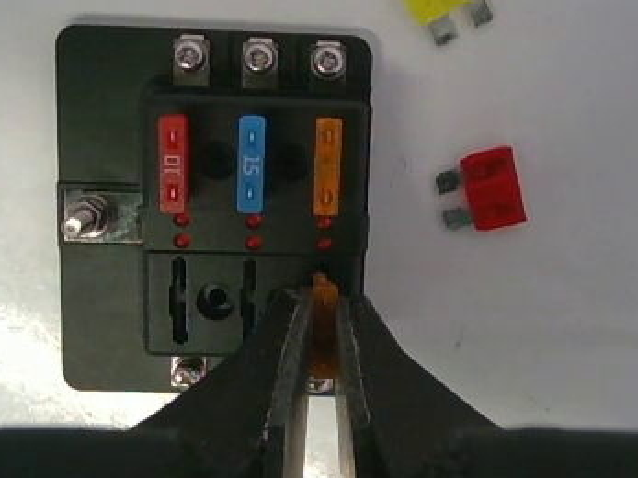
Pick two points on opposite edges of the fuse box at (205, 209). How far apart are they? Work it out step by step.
Actual span ≈ 7.1 cm
Opposite edges: (57, 206), (366, 214)
Span in pixels = √((366 − 57)² + (214 − 206)²) = 309 px
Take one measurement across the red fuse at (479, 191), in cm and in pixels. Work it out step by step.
Actual span ≈ 1.9 cm
Opposite edges: (471, 155), (488, 230)
Span in pixels = √((488 − 471)² + (230 − 155)²) = 77 px
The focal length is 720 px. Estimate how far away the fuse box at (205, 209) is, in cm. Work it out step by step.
Distance from the camera = focal length × actual span / span in pixels = 720 × 7.1 / 309 = 16.5 cm
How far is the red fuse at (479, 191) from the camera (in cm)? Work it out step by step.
Distance from the camera = focal length × actual span / span in pixels = 720 × 1.9 / 77 = 17.8 cm
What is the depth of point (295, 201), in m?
0.15
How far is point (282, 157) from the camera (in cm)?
15.2
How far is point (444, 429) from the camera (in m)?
0.08
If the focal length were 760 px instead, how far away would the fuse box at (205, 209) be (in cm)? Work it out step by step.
Distance from the camera = focal length × actual span / span in pixels = 760 × 7.1 / 309 = 17.5 cm
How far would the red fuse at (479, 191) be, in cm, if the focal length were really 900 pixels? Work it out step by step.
Distance from the camera = focal length × actual span / span in pixels = 900 × 1.9 / 77 = 22.2 cm
